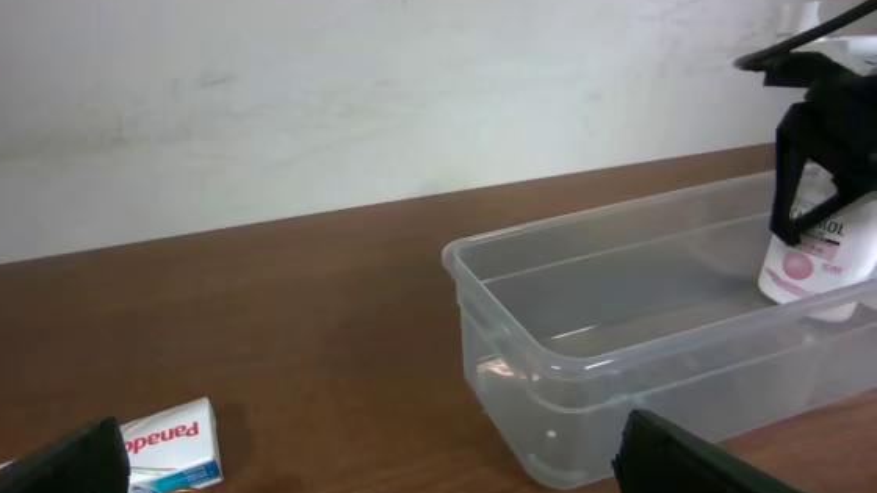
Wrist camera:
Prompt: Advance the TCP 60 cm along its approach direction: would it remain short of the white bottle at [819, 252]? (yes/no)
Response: No

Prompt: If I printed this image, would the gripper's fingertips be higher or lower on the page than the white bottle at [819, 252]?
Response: Lower

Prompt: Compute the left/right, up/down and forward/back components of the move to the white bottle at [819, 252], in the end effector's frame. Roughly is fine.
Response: 0.30 m to the right, 0.07 m down and 0.24 m forward

